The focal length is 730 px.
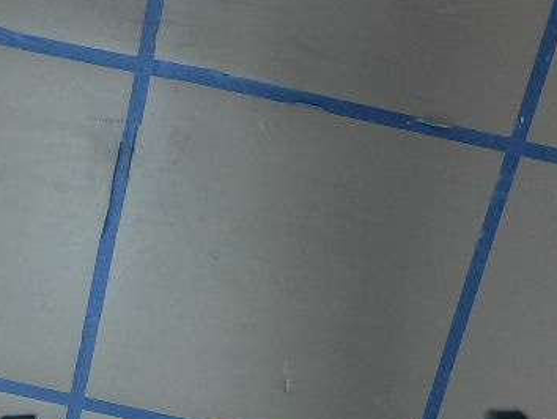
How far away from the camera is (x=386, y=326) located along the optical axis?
0.508 meters

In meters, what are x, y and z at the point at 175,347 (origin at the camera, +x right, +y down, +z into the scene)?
(-0.071, 0.094, 0.501)

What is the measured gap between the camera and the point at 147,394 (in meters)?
0.509

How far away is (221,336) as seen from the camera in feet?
1.644

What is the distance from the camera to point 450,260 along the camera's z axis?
19.63 inches

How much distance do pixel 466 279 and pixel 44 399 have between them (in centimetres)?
30.0

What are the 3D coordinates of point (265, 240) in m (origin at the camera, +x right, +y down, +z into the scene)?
(-0.009, 0.020, 0.485)

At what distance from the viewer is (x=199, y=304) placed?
494 millimetres

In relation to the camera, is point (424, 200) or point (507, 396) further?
point (507, 396)

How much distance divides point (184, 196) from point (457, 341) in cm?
20.9

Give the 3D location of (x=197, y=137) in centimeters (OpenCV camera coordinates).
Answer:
(-5.2, -4.6, 46.4)

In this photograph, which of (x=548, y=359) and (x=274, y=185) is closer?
(x=274, y=185)

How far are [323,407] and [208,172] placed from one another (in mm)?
184

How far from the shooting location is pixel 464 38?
46.0cm

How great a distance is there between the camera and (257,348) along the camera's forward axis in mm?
506

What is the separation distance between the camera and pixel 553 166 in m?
0.487

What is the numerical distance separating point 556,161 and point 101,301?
311mm

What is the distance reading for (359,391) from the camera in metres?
0.519

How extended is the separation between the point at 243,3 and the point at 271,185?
0.383 feet

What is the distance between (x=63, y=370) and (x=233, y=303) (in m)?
0.128

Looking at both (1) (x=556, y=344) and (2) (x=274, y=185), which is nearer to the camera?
(2) (x=274, y=185)
